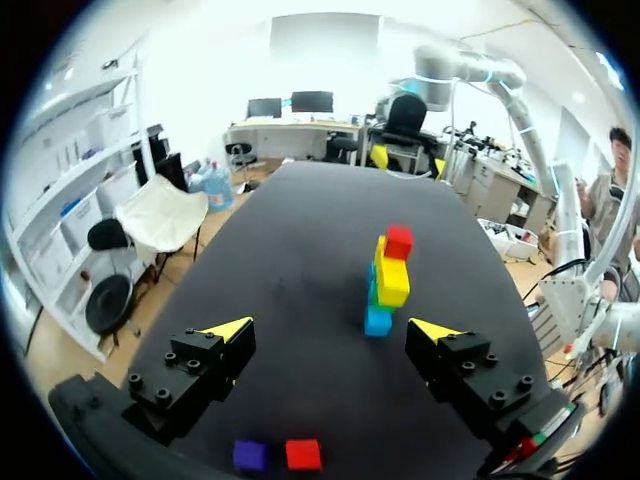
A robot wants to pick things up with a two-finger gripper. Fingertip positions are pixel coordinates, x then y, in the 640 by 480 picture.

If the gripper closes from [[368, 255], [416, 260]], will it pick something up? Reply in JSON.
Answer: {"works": true}

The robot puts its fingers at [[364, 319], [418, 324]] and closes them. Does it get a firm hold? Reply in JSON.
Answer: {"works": false, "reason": "misses"}

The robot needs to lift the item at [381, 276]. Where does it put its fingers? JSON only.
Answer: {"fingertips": [[370, 258], [414, 266]]}

